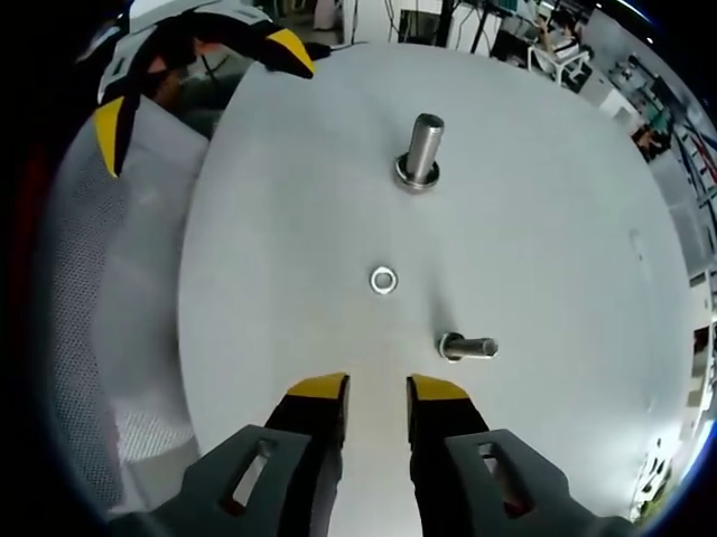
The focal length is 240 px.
Between pixel x=212, y=357 and the small upright bolt near x=468, y=347, the one closer to the camera is the small upright bolt near x=468, y=347.
Of the large upright bolt near x=422, y=150 and pixel x=253, y=103, the one nearer the lens is the large upright bolt near x=422, y=150.
In camera coordinates, pixel x=481, y=106 has a depth of 9.0 inches.
Pixel x=463, y=90 sits deeper in the scene than pixel x=295, y=382, by 3.8 inches.
In the real scene, pixel x=212, y=357 and the small upright bolt near x=468, y=347 are separated by 6.9 inches, point to point.
